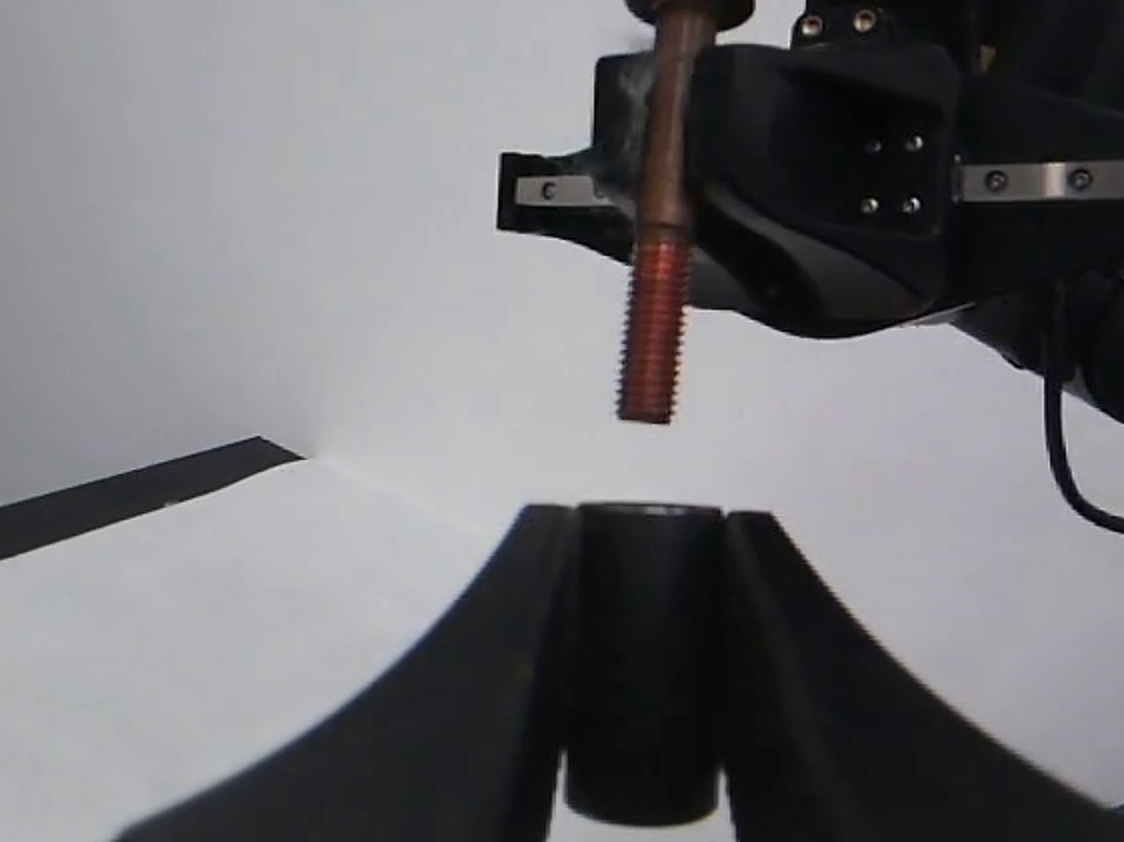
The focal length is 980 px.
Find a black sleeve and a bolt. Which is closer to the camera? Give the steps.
Black sleeve: at (647, 685), depth ≈ 10.3 cm
Bolt: at (649, 343), depth ≈ 14.6 cm
Compare the depths: 10.3 < 14.6
Answer: black sleeve
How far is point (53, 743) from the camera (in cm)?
49.2
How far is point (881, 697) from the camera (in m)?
0.078
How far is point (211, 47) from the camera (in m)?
0.860
